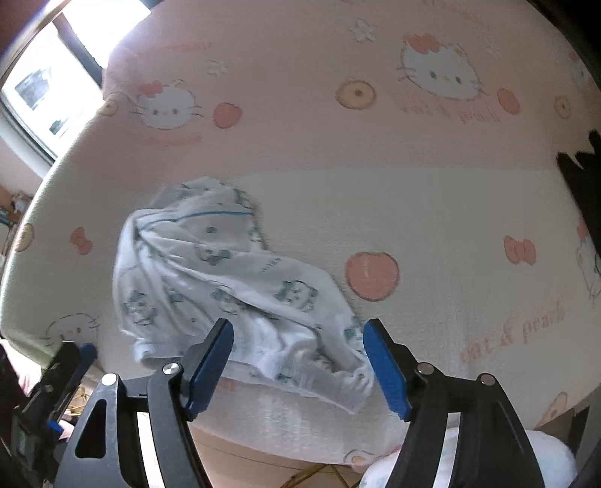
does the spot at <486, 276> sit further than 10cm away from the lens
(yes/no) yes
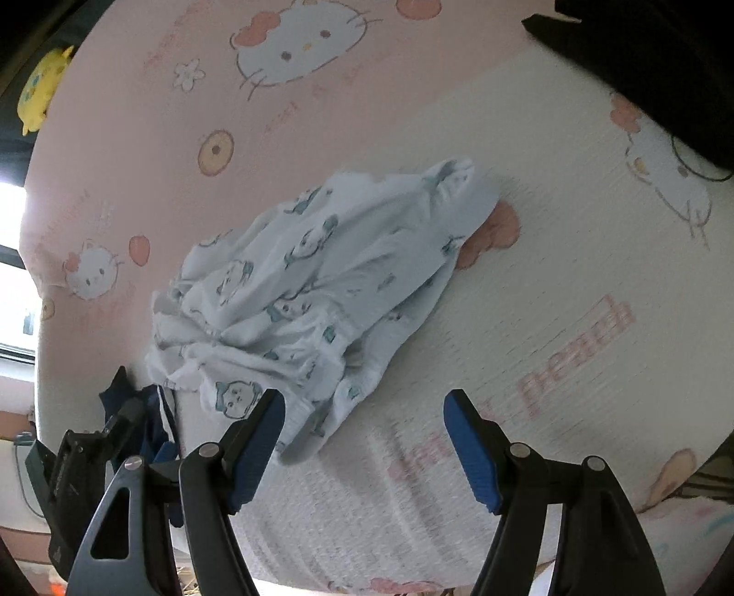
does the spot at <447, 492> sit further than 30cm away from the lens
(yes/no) no
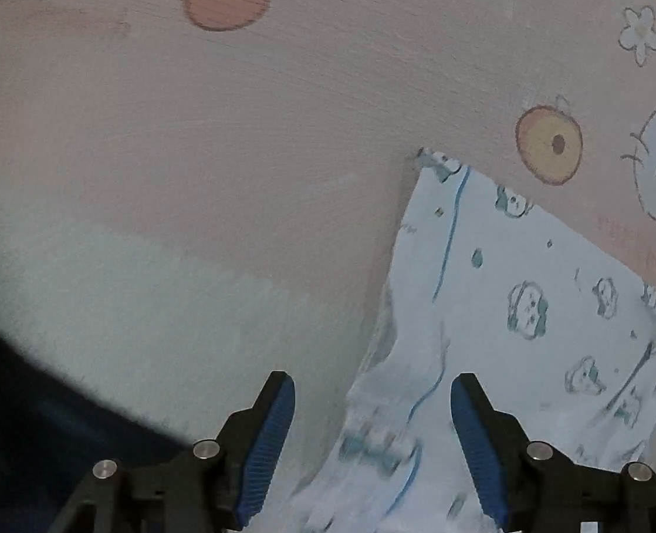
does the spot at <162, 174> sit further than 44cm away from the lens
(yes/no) no
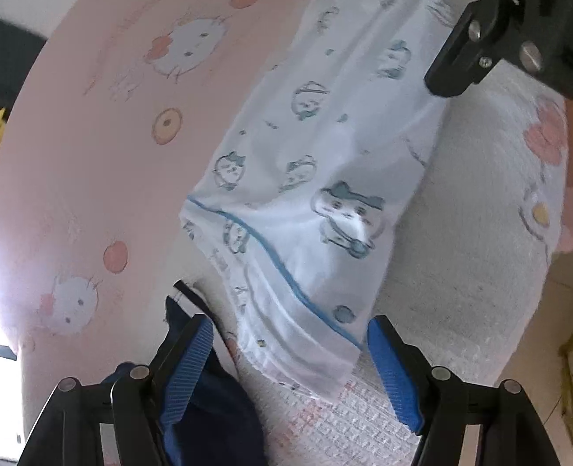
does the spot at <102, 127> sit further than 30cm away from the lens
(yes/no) yes
